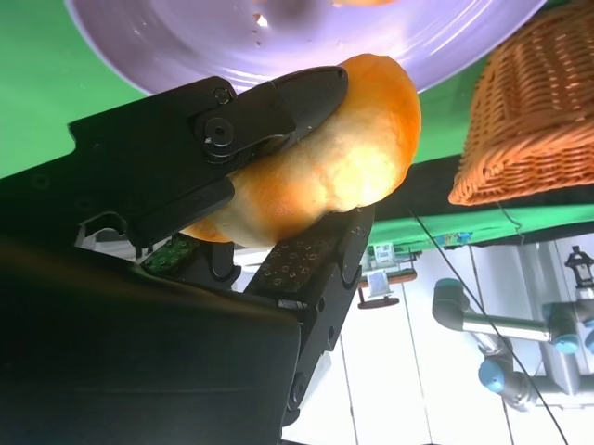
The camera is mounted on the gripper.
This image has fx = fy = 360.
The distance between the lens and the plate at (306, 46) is 0.20 m.
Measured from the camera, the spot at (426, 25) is 0.19 m away.
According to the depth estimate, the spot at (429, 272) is 1.89 m from the camera.
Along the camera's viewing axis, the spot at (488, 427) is 1.70 m out.
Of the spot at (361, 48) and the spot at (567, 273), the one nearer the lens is the spot at (361, 48).
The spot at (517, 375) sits 1.44 m from the camera.
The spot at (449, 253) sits 1.83 m from the camera.
